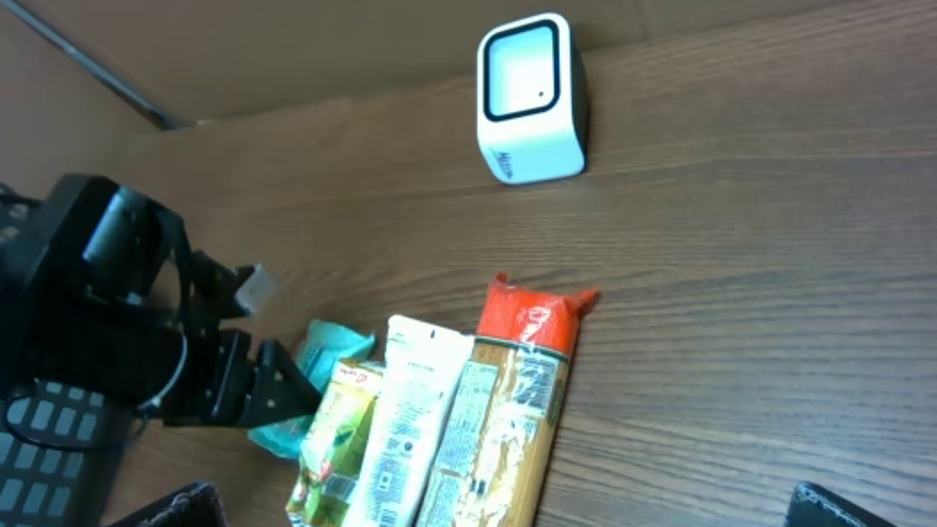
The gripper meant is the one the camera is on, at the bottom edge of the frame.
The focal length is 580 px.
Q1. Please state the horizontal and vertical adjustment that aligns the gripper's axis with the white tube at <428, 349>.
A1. It's 6.1 centimeters to the left and 15.9 centimeters down in the gripper's frame.

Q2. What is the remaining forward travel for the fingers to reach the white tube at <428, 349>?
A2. About 33.8 centimeters, forward only.

